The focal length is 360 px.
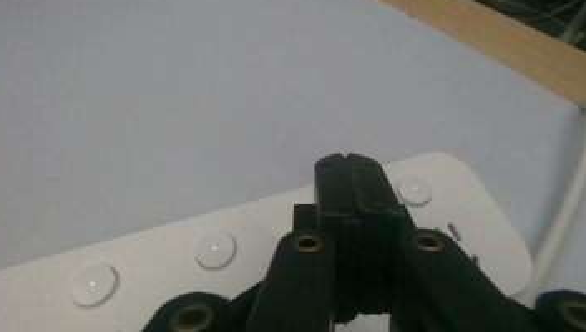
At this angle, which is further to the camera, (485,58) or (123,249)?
(485,58)

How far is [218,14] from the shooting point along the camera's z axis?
284mm

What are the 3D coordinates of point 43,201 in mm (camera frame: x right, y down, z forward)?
(-124, 18, 183)

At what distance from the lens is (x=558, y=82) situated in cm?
27.3

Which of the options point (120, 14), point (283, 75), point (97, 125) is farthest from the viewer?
point (120, 14)

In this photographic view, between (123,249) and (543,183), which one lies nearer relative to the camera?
(123,249)

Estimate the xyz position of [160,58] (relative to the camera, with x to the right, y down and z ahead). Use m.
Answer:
(-0.091, -0.074, 0.250)

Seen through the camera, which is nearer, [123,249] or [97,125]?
[123,249]

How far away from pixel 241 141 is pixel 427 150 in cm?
10.8

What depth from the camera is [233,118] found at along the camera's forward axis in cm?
21.8

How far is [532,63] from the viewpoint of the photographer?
0.286 meters

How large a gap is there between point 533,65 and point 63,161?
1.116ft

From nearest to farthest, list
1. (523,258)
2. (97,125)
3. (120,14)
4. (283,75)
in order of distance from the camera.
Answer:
1. (523,258)
2. (97,125)
3. (283,75)
4. (120,14)

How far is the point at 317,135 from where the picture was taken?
21.2 centimetres

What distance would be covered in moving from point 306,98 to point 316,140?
34 mm

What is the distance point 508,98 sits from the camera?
9.28 inches

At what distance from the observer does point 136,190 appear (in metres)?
0.187

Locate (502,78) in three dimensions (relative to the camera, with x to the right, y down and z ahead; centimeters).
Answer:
(14.8, -6.1, 24.7)

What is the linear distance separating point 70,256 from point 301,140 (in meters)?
0.124

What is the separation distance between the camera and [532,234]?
17.8 cm

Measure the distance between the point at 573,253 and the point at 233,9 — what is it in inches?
10.92

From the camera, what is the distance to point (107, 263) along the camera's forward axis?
0.444 ft

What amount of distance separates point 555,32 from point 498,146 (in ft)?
5.704
